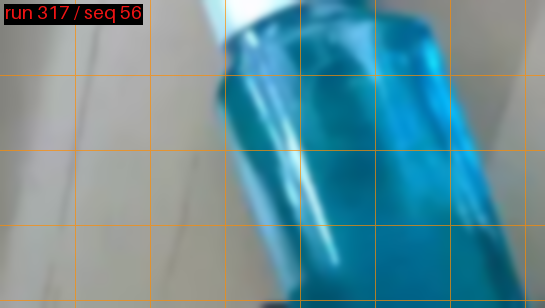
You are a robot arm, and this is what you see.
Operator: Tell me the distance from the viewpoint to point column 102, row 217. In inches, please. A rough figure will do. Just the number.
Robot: 5
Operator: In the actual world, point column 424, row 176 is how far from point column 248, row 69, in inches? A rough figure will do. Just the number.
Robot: 1
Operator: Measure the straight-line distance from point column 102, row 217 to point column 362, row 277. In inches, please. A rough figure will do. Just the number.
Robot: 2
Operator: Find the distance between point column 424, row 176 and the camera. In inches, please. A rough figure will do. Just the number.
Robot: 3
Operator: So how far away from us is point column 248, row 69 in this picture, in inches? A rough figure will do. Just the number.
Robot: 4
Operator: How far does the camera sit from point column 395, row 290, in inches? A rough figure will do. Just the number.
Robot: 3
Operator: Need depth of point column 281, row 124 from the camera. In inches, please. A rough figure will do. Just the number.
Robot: 4
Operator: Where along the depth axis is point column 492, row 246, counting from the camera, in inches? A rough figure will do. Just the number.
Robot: 4
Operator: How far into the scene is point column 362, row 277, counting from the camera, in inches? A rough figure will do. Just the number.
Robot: 3
